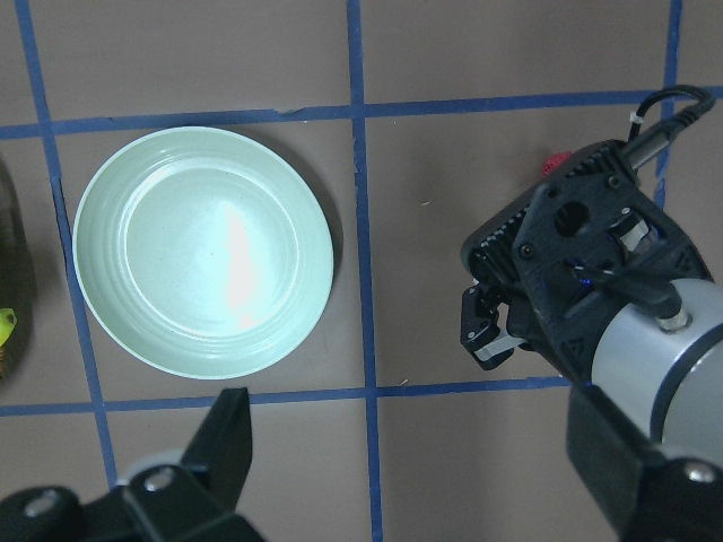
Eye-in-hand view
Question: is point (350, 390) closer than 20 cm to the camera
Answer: no

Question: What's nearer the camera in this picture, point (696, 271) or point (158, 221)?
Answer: point (696, 271)

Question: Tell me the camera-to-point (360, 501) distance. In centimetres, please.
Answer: 50.0

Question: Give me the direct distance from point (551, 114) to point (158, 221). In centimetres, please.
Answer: 31.9

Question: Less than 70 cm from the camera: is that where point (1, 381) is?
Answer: yes

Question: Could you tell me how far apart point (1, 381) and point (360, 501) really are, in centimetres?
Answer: 33.1

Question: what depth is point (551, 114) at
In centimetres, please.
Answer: 40.9

